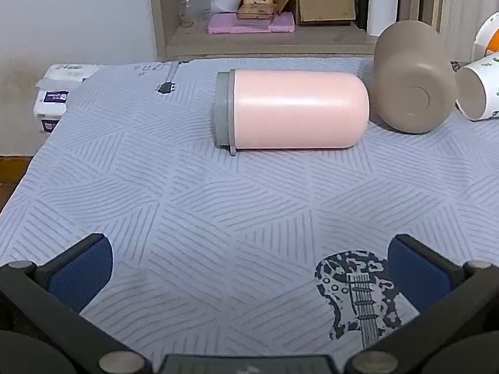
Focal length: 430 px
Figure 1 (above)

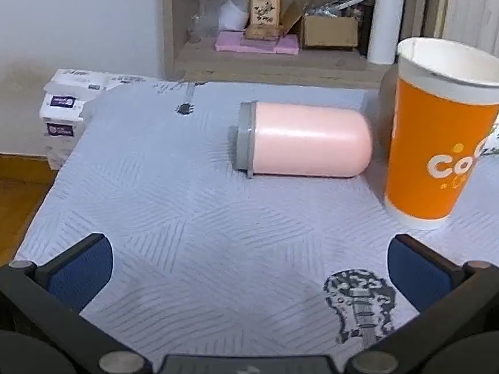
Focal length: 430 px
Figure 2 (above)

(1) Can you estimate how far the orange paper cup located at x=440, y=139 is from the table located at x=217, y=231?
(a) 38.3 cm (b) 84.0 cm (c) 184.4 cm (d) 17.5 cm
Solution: d
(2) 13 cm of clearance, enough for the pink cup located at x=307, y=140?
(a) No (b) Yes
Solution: b
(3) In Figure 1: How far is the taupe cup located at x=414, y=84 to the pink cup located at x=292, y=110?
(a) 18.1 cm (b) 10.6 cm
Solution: b
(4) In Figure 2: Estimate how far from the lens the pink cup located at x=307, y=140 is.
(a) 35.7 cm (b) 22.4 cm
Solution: a
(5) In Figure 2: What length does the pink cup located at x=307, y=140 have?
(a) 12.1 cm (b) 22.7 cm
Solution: a
